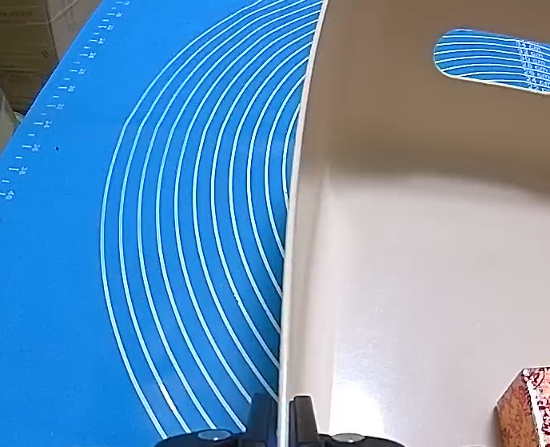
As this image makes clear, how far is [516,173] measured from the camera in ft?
1.085

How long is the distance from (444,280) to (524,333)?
0.049m

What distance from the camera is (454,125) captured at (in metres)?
0.319

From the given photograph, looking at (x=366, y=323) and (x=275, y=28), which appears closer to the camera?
(x=366, y=323)

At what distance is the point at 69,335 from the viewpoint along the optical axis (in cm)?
26.3

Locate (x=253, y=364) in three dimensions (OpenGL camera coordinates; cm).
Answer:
(-0.9, -6.2, -25.8)

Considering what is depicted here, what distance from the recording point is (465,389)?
0.251 m

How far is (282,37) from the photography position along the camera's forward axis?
0.430 metres

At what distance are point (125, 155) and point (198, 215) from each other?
6.6 centimetres

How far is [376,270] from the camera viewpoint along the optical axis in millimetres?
292

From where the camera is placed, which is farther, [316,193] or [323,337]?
[316,193]

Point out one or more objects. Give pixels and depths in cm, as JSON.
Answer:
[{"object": "blue mat", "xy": [124, 224], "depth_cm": 30.9}]

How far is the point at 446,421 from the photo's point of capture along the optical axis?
24.1cm

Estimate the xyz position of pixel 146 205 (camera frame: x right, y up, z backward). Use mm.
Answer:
(-69, 10, -318)

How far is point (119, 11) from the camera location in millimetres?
451

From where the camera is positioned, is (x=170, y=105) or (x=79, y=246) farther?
(x=170, y=105)

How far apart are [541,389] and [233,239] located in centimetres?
16.7

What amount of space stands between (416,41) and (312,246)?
11.7 centimetres
